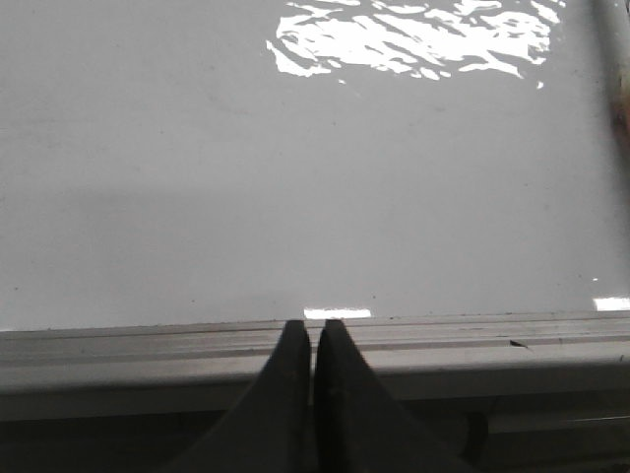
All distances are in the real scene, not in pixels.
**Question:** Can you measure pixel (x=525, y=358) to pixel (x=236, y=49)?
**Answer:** 17.1 cm

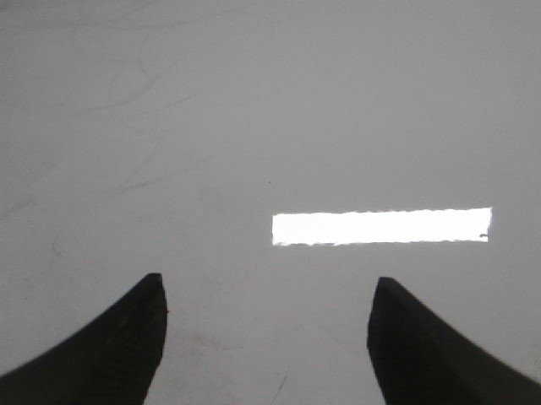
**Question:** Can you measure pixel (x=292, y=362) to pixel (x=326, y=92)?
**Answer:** 21.7 cm

